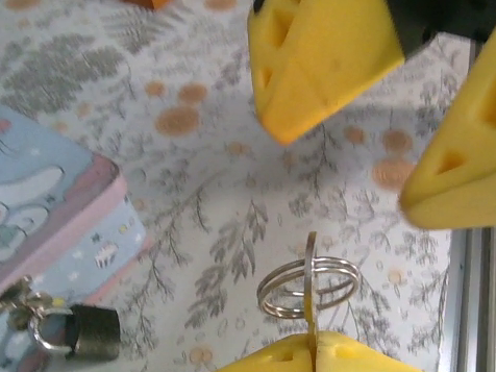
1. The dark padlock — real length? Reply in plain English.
That's around 4.9 centimetres.
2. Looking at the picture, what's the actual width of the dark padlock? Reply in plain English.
3.0 centimetres or so.
